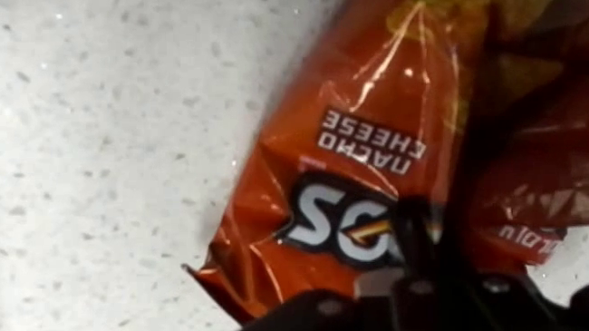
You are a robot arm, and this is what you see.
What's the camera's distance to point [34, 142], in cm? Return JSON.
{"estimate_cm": 17.7}
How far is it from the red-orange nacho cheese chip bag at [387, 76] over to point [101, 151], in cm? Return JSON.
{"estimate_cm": 8.2}
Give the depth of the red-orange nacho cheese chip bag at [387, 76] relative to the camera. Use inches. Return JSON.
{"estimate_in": 5.9}
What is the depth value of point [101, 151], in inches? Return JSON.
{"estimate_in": 7.2}
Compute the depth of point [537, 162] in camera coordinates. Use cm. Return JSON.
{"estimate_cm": 15.1}
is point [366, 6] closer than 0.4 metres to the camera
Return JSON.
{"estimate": true}
